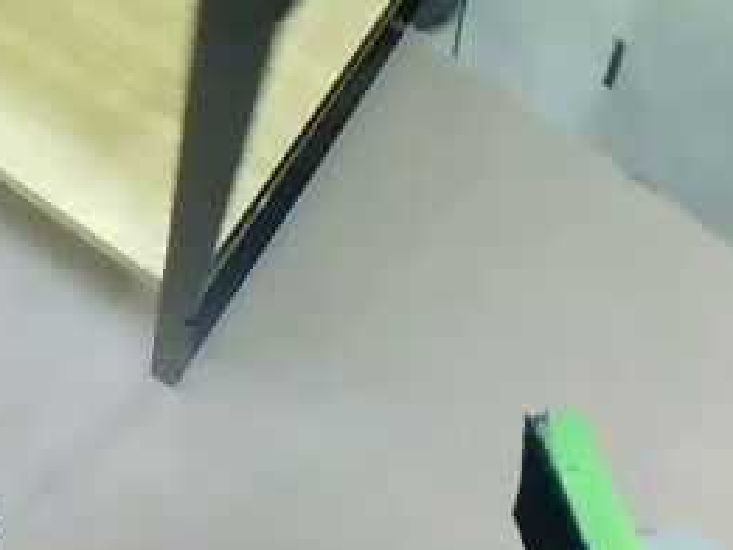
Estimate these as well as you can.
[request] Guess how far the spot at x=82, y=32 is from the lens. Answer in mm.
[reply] Approx. 272 millimeters.
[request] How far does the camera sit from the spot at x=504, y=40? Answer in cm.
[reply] Approx. 145.8 centimeters.
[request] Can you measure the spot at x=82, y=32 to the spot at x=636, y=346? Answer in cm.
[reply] Approx. 30.6 centimeters.
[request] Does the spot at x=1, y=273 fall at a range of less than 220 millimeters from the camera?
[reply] Nope.
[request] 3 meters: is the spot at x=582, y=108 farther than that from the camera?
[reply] Nope.
